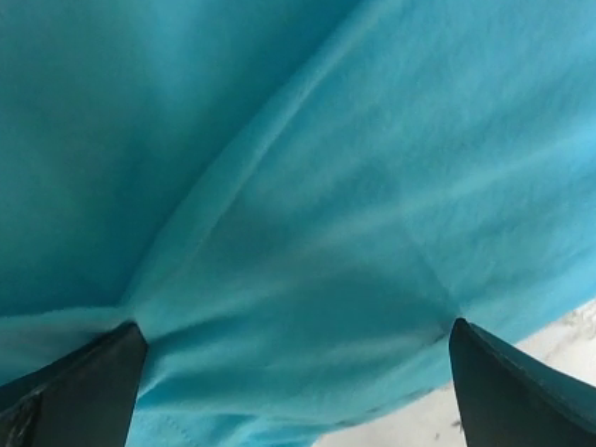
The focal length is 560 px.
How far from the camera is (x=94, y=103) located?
109 mm

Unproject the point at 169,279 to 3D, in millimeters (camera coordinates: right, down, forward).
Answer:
(-31, 14, 135)

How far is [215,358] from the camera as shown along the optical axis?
0.496 feet

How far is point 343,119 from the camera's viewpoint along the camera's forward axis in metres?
0.121

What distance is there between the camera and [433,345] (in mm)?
167

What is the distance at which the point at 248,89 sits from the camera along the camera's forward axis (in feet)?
0.376

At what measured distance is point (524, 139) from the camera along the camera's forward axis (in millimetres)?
131

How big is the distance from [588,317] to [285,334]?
0.367 ft

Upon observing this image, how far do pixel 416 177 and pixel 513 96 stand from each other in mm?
27

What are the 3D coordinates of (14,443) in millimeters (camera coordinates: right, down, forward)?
(-43, 34, 82)

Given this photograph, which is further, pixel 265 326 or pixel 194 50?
pixel 265 326

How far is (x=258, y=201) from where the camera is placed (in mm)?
129

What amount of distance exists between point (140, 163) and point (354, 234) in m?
0.054

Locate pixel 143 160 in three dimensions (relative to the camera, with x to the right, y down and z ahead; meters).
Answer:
(-0.033, -0.013, 0.119)

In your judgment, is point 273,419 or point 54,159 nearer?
point 54,159

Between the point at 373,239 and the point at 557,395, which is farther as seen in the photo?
the point at 373,239

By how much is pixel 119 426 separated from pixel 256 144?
0.241 ft

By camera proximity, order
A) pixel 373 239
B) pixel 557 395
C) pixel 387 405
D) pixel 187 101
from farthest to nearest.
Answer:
pixel 387 405
pixel 373 239
pixel 187 101
pixel 557 395

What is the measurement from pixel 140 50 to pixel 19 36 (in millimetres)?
20

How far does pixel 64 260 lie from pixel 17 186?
0.070 ft

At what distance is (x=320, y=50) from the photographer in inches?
4.35

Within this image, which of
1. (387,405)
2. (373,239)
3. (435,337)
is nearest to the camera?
(373,239)

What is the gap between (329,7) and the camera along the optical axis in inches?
4.19
